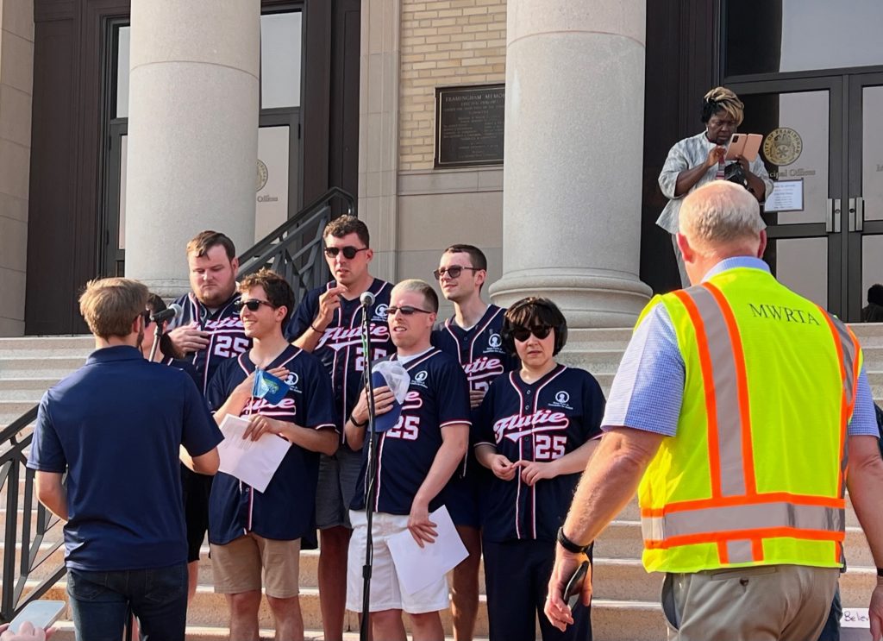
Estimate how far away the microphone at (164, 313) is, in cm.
586.7
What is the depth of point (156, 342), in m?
5.908
